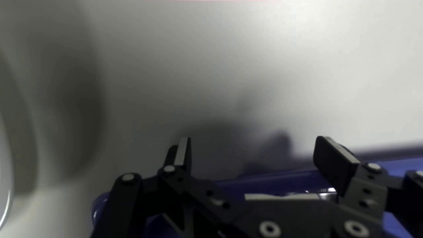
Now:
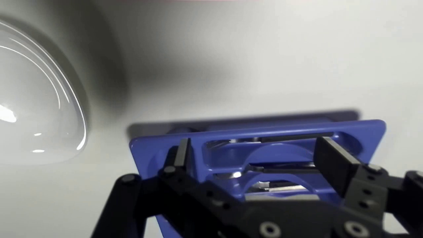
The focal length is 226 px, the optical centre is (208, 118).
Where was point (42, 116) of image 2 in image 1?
out of view
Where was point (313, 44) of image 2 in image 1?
[416, 20]
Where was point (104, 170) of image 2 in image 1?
out of view
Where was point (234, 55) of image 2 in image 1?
[284, 45]
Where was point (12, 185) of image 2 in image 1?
out of view
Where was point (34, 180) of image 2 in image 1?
out of view
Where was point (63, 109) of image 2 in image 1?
out of view
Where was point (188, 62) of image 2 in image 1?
[208, 61]
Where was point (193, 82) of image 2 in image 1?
[215, 96]
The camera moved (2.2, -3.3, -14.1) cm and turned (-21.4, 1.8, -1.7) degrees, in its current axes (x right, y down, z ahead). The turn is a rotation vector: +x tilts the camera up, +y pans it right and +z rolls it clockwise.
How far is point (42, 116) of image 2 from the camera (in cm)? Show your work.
Match in image 1: out of view, so can't triangulate
Depth ~ 31.9 cm
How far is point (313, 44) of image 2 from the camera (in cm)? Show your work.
Match in image 1: (416, 20)
Lens distortion: small
With the camera's turn undone = (416, 20) rotated by (21.4, -1.8, 1.7) degrees = (463, -92)
Disparity in x = 463 - 313 = 150 px
Pixels from centre = 463 - 208 = 255 px
Depth = (focal length * move right - pixels from centre * move ahead) / disparity = (226 * 2.2 - 255 * (-14.1)) / 150 = (497.2 - (-3595.5)) / 150 = 4092.7 / 150 = 27.3 cm
